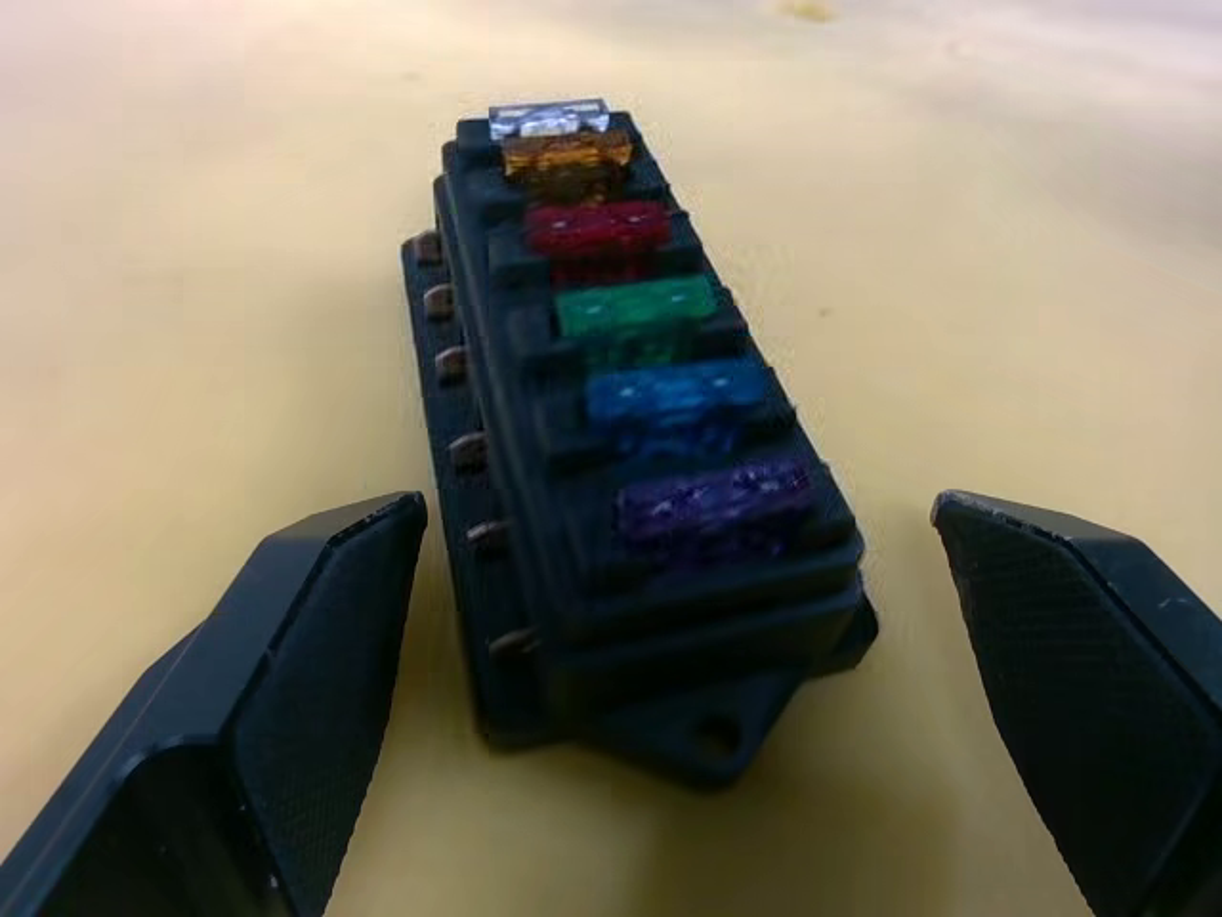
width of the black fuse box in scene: 50mm
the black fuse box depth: 79mm
